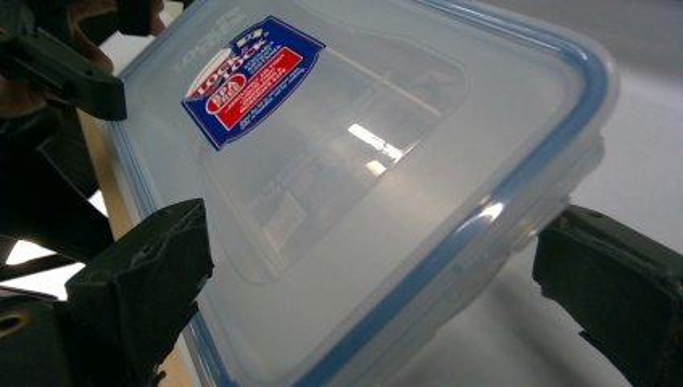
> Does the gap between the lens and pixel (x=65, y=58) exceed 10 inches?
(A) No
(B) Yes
A
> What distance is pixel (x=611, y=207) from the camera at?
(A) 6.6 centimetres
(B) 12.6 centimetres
B
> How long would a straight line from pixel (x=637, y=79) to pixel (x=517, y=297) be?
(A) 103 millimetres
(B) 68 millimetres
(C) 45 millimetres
A
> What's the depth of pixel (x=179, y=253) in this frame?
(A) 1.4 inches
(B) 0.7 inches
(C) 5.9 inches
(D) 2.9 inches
D
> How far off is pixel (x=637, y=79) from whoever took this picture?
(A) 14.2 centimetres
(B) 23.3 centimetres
A
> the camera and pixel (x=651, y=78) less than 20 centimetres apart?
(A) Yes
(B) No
A
